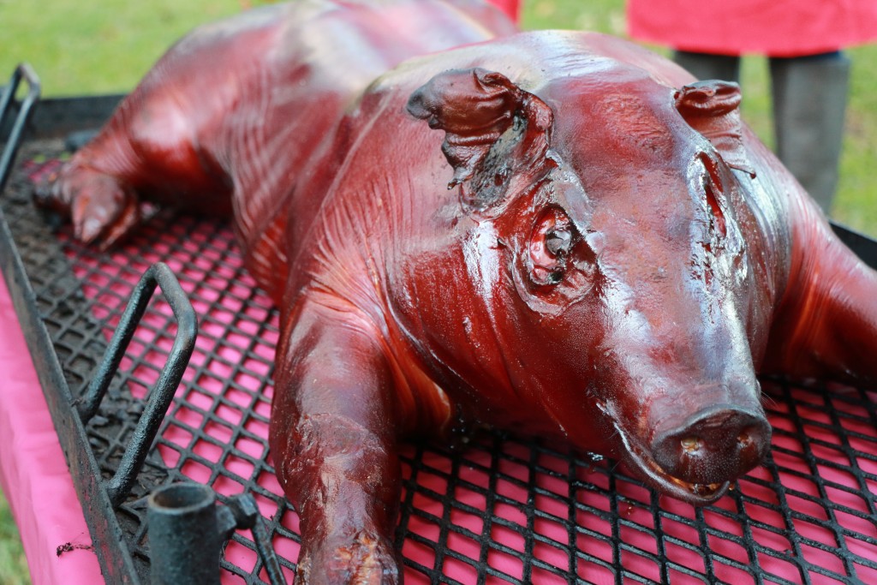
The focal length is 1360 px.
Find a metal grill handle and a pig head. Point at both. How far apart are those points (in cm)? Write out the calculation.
Metal grill handle: pixel (163, 381), depth: about 77.3 cm
Pig head: pixel (604, 267), depth: about 71.6 cm
Difference in the image plane: about 25.2 cm
Depth difference = 77.3 - 71.6 = 5.7 cm
Distance = sqrt(difference in the image plane^2 + depth difference^2) = sqrt(25.2^2 + 5.7^2) = 25.8 cm
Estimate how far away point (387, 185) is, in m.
0.86
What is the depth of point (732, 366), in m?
0.69
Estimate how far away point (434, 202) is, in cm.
81.9
